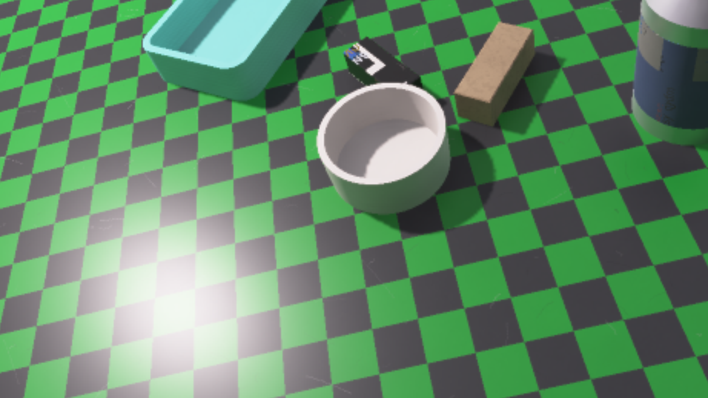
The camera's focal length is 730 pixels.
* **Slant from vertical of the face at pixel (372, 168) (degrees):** 90
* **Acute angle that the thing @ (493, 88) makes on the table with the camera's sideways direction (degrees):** 59
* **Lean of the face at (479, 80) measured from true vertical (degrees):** 90
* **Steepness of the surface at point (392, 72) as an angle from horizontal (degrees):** 0
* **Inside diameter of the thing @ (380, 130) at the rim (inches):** 2.8
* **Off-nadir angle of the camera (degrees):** 37
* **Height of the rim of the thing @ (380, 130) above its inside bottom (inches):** 1.2
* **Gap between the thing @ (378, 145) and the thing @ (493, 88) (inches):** 0.6
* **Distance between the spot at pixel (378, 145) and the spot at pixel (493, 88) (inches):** 3.3
